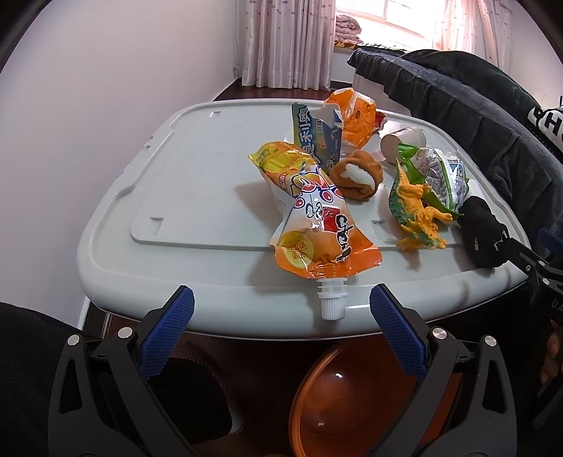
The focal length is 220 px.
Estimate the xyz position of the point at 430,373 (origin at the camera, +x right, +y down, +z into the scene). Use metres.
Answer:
(0.045, 0.045, 0.044)

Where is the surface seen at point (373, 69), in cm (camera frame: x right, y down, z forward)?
(43.2, -75.9, 75.9)

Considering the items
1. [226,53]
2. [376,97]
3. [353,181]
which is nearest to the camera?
[353,181]

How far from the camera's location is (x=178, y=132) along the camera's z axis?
12.85 inches

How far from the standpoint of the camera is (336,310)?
0.414 ft

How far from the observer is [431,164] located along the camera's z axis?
19.7cm

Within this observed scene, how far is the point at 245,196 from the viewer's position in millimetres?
219

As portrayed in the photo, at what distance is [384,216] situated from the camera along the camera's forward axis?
0.208 meters

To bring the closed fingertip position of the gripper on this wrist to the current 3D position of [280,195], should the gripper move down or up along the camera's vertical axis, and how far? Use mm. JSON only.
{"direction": "up", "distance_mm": 61}

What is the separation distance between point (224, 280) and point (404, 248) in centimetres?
16.0

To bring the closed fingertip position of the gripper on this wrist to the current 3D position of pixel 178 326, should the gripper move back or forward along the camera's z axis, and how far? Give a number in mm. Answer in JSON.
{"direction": "back", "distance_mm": 45}

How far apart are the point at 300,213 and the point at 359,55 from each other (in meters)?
1.366

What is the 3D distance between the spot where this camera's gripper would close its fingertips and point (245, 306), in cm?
3.4

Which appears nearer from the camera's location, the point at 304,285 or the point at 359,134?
the point at 304,285

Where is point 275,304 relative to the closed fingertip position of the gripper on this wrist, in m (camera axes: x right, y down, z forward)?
(-0.005, 0.018, 0.013)

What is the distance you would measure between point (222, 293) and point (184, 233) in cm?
7.4

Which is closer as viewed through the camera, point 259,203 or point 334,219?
point 334,219

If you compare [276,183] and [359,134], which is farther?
[359,134]

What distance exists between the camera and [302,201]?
0.140 metres

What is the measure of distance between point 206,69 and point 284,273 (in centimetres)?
136.1

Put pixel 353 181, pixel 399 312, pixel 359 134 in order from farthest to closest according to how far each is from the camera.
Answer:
1. pixel 359 134
2. pixel 353 181
3. pixel 399 312

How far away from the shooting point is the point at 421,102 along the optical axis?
48.0cm

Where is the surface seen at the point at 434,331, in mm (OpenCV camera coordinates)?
(59, 40, 62)

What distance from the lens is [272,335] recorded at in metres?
0.138

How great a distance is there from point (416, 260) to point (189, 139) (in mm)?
353

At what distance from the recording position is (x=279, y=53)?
1403mm

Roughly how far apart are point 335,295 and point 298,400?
0.133 meters
